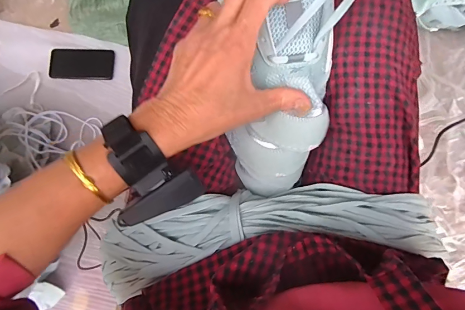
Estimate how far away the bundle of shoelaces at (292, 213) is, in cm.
34.1
